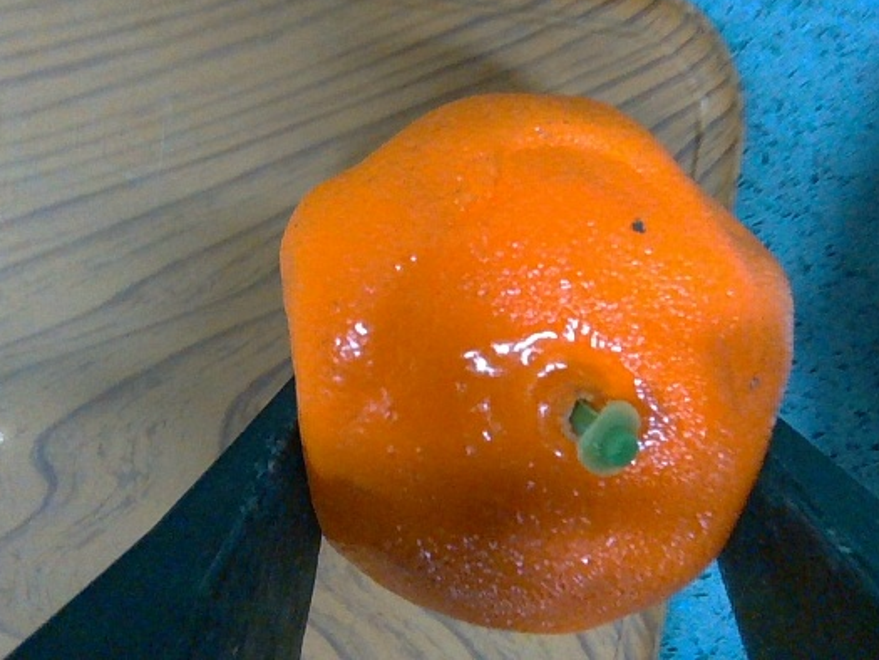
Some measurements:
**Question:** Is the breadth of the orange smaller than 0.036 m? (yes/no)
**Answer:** no

